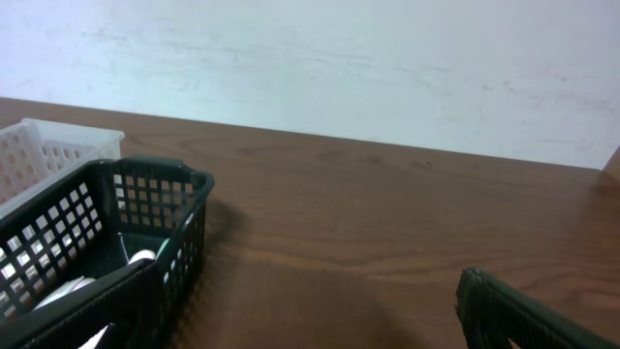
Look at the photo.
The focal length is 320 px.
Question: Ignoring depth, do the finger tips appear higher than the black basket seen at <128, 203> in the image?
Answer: no

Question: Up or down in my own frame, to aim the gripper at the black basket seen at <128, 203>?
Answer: down

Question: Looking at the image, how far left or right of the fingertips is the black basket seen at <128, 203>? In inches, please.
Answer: left: 7.2 in

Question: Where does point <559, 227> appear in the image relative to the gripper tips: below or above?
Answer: above

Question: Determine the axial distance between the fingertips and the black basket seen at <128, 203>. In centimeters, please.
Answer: 20.4 cm

